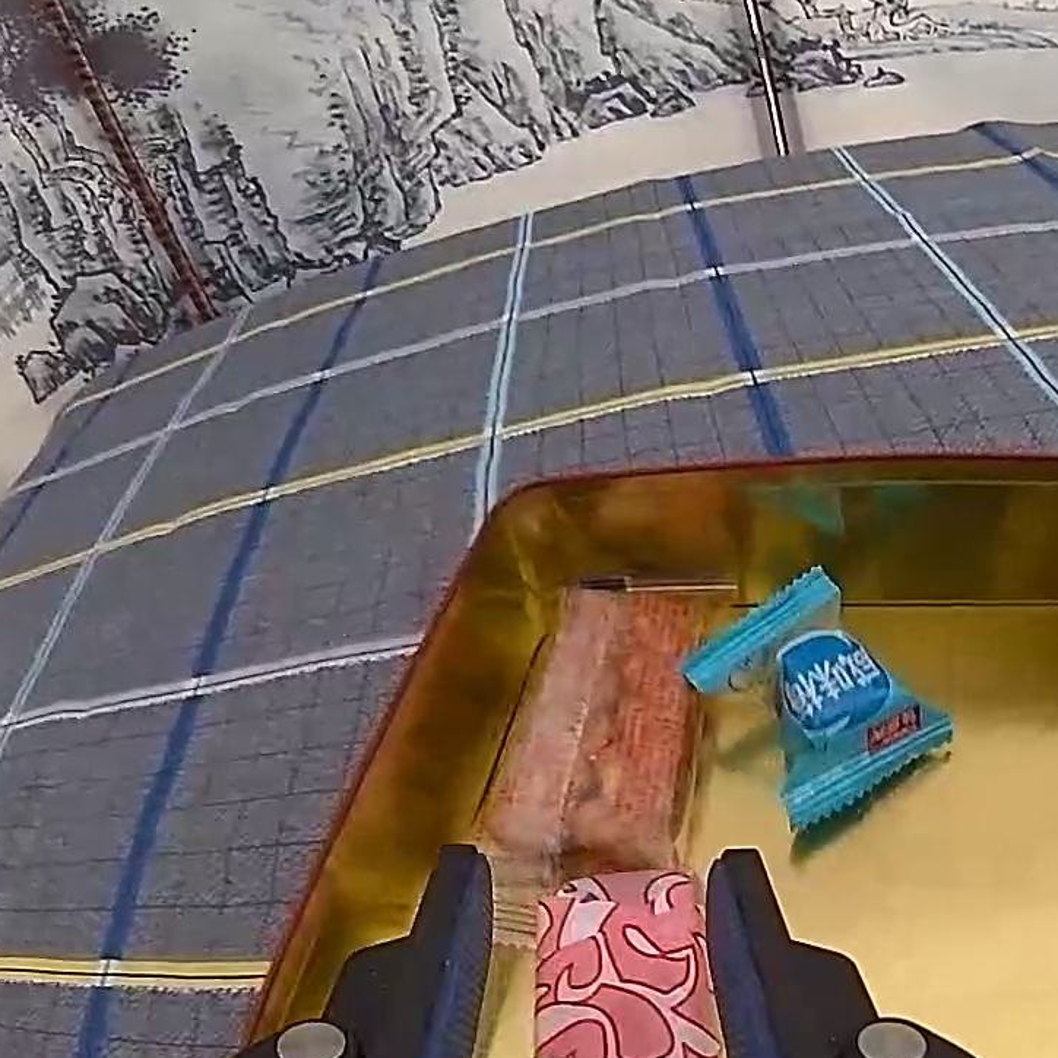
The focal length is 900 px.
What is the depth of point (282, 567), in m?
0.33
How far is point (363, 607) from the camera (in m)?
0.30
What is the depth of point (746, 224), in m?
0.45
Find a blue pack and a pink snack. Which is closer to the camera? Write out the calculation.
Blue pack: pixel (848, 724), depth: about 18.7 cm
Pink snack: pixel (629, 1033), depth: about 14.5 cm
Comparison: 14.5 < 18.7
Answer: pink snack
